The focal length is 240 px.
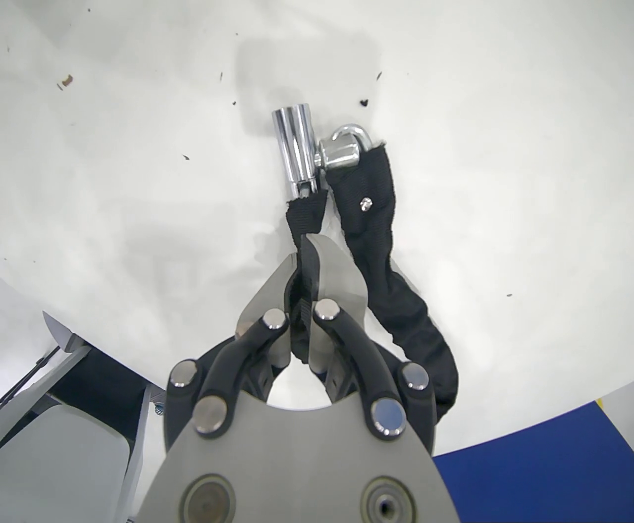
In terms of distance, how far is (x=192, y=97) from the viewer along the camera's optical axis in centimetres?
12.1

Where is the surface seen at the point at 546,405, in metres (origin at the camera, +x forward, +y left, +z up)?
(0.239, -0.264, -0.175)

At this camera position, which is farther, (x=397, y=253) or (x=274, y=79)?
(x=397, y=253)

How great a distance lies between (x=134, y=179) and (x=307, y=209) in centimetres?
11.1

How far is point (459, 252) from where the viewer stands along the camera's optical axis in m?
0.155

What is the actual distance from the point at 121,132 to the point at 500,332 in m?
0.303

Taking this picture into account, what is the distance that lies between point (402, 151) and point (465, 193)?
46 millimetres

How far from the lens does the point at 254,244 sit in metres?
0.161

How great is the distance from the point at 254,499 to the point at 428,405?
0.048 m

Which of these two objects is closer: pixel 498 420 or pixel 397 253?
pixel 397 253

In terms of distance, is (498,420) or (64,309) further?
(498,420)

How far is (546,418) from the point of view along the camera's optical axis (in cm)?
25.3

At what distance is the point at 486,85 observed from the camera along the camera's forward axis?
110mm

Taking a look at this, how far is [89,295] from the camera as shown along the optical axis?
0.195m

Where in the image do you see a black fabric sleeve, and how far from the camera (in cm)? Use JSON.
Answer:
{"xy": [391, 297], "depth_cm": 15.8}

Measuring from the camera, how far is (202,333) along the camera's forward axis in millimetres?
207

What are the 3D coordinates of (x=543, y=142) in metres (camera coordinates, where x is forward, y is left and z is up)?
(0.119, -0.127, 0.059)

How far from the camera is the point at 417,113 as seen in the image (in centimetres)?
11.8

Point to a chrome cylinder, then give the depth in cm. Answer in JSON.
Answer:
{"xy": [294, 148], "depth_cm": 11.5}
